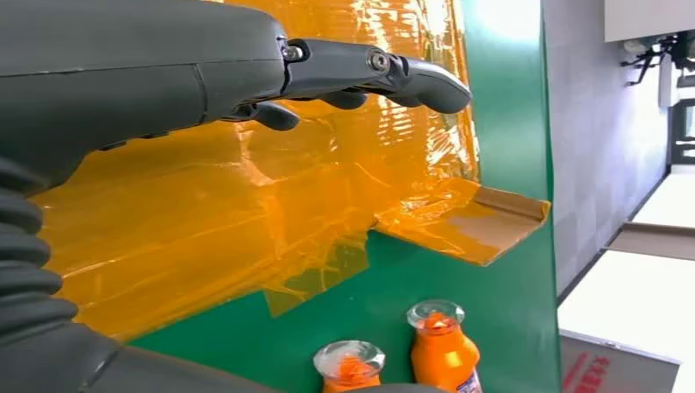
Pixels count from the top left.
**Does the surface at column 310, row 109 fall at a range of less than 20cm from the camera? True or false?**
False.

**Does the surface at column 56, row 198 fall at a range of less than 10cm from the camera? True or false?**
False.

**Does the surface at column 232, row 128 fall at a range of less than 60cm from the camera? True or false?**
True.

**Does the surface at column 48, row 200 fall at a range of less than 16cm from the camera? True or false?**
False.

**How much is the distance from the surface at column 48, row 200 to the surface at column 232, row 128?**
Around 0.118m, point to point.

